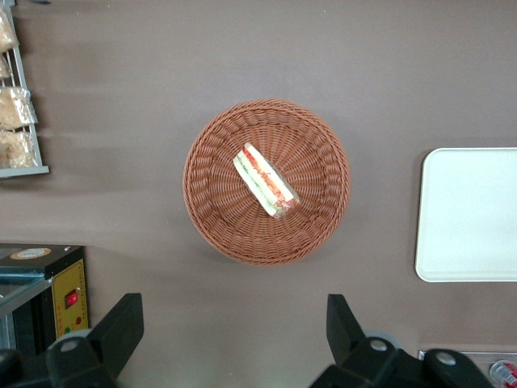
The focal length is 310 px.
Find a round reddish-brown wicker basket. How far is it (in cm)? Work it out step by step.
Location: (214, 217)
Opposite edges: (182, 182), (350, 182)
Apparent span = 350 - 182 = 168 px
Actual span ≈ 29.4 cm
Distance from the camera = focal length · actual span / apparent span = 310 · 29.4 / 168 = 54.2 cm
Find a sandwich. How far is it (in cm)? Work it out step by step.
Location: (264, 182)
Opposite edges: (251, 191), (276, 170)
Apparent span = √((276 - 251)² + (191 - 170)²) = 33 px
Actual span ≈ 5.3 cm
Distance from the camera = focal length · actual span / apparent span = 310 · 5.3 / 33 = 49.8 cm
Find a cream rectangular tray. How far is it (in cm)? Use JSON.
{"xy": [469, 214], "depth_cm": 61.1}
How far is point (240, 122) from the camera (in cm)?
55.9
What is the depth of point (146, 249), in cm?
62.8
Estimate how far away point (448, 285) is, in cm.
63.7
